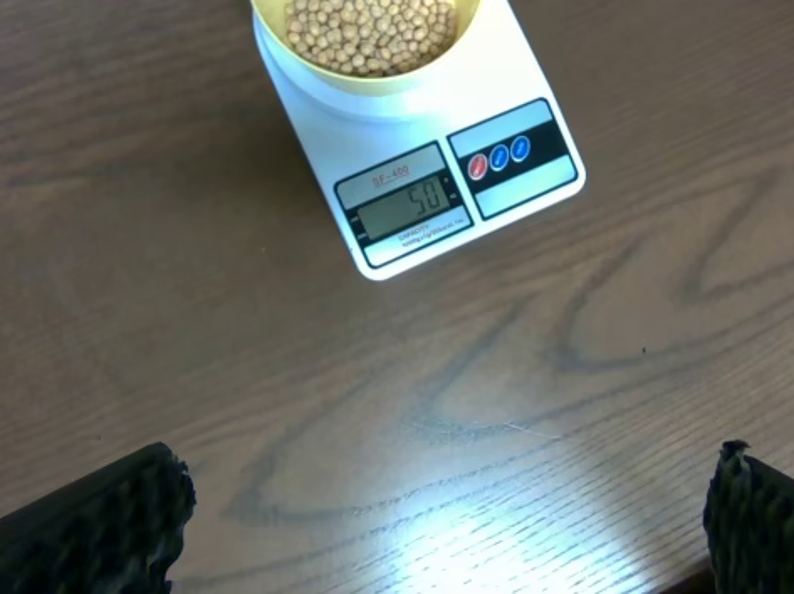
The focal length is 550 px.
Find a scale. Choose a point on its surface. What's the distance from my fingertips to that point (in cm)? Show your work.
Where the fingertips would meet: pixel (449, 485), depth ≈ 9.5 cm
Scale: pixel (444, 158), depth ≈ 32.4 cm
Forward = object depth - fingertip depth = 32.4 - 9.5 = 22.9 cm
Right of the fingertips ≈ -0.5 cm
Down from the fingertips ≈ -11.4 cm
Total distance = sqrt(forward^2 + right^2 + down^2) = sqrt(22.9^2 + (-0.5)^2 + (-11.4)^2) = 25.6 cm
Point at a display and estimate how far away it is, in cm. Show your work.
Position in the image: (418, 200)
Edge pixels: (362, 224), (443, 191)
Size in pixels = sqrt((443 - 362)^2 + (224 - 191)^2) = 87 px
True size ≈ 5.1 cm
Distance from the camera = focal length * true size / size in pixels = 550 * 5.1 / 87 = 32.2 cm
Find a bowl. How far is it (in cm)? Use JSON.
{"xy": [269, 14], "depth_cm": 26.5}
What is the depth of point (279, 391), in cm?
32.0
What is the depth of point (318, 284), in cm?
32.9
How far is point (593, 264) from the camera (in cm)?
34.9
